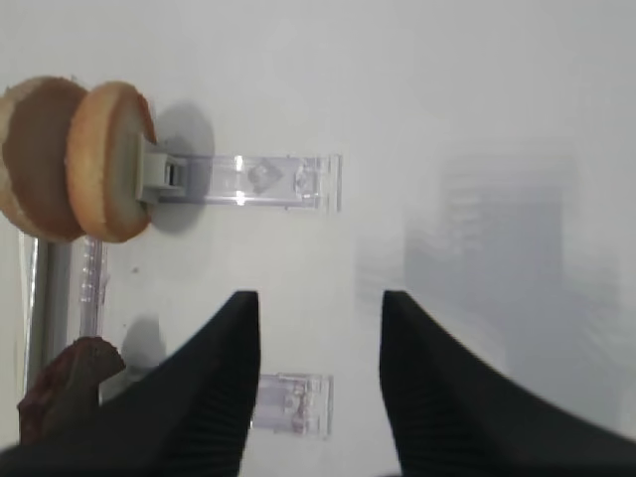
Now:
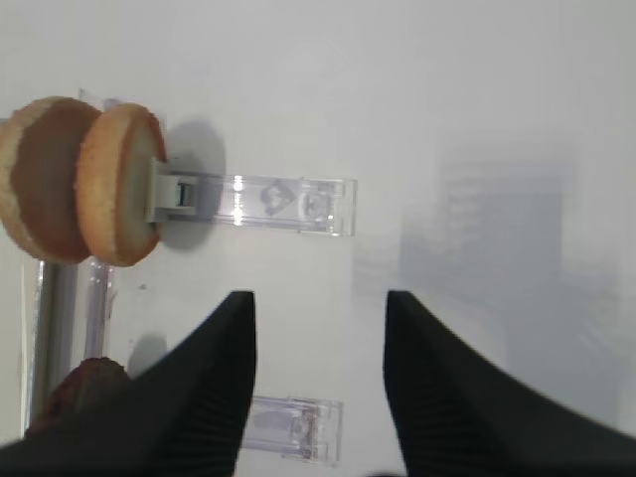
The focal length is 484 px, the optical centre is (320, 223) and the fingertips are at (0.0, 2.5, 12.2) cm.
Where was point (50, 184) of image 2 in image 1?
[42, 160]
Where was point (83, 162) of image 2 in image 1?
[73, 136]
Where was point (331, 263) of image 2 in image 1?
[319, 239]
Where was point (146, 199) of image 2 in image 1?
[135, 175]
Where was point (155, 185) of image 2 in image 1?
[144, 162]
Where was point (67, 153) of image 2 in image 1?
[58, 130]
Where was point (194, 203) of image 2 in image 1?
[183, 183]
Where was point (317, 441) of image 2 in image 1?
[308, 415]
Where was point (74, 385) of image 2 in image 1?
[66, 361]
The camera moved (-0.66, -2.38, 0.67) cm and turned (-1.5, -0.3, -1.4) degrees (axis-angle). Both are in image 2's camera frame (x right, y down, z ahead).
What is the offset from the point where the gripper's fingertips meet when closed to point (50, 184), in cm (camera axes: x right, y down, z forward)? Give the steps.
Same point in image 1: (42, 160)
Lens distortion: small
Corrected for the turn = (42, 160) rotated by (1.5, 0.3, 1.4) degrees = (46, 141)
Disparity in y = 141 - 184 = -43 px
Pixels from centre = 141 - 223 = -82 px
Depth = (focal length * move down - pixels from centre * move ahead) / disparity = (484 * (-2.38) - (-82) * 0.67) / (-43) = (-1151.92 - (-54.94)) / (-43) = -1096.98 / (-43) = 25.5 cm
Right of the camera: about -14.0 cm
Down from the camera: about -2.0 cm
Offset = (right, down, depth) - fingertips = (-14.0, -2.0, 25.5) - (0.0, 2.5, 12.2) = (-14.0, -4.5, 13.3) cm
Is that point where the fingertips would close? no
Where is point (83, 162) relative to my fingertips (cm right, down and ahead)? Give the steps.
Same point in image 1: (73, 136)
Lens distortion: small
Corrected for the turn = (73, 136) rotated by (1.5, 0.3, 1.4) degrees = (77, 117)
Disparity in y = 117 - 162 = -45 px
Pixels from centre = 117 - 223 = -106 px
Depth = (focal length * move down - pixels from centre * move ahead) / disparity = (484 * (-2.38) - (-106) * 0.67) / (-45) = (-1151.92 - (-71.02)) / (-45) = -1080.9 / (-45) = 24.0 cm
Right of the camera: about -11.6 cm
Down from the camera: about -3.0 cm
Offset = (right, down, depth) - fingertips = (-11.6, -3.0, 24.0) - (0.0, 2.5, 12.2) = (-11.6, -5.5, 11.8) cm
Is that point where the fingertips would close? no
